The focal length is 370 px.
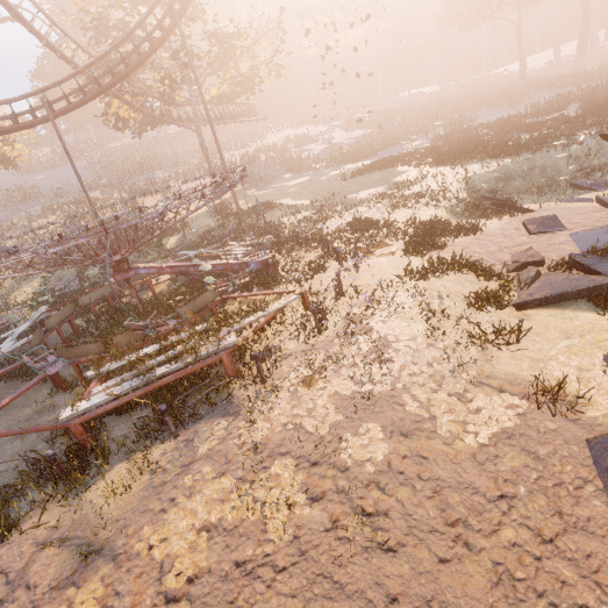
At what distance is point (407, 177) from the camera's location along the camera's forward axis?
21.6 metres

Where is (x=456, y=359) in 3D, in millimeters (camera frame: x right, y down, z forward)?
(2830, 1021, 7251)

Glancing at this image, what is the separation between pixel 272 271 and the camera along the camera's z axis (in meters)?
13.5

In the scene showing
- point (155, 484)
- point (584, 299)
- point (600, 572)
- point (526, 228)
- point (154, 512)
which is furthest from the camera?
point (526, 228)

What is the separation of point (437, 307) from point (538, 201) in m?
8.87

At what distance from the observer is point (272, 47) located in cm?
2979

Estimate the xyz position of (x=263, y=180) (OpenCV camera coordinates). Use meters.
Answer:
(-4.04, -12.11, 35.52)

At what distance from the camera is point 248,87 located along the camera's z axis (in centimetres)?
3094

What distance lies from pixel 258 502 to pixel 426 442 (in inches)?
102

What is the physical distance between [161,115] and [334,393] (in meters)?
30.2

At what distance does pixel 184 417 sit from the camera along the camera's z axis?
6997mm

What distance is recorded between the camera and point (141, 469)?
255 inches

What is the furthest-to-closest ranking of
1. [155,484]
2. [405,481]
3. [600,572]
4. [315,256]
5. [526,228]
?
[315,256], [526,228], [155,484], [405,481], [600,572]

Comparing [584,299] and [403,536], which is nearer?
[403,536]

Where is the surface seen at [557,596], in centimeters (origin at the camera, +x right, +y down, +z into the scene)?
(249, 288, 403)

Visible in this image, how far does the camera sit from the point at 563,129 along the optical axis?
20717 millimetres

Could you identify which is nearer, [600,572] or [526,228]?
[600,572]

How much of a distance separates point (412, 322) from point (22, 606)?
7917 mm

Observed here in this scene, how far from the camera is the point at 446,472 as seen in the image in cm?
538

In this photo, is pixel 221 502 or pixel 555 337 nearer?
pixel 221 502

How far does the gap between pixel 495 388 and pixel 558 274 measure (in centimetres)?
402

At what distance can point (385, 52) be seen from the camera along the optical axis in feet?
193

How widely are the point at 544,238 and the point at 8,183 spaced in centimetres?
6635
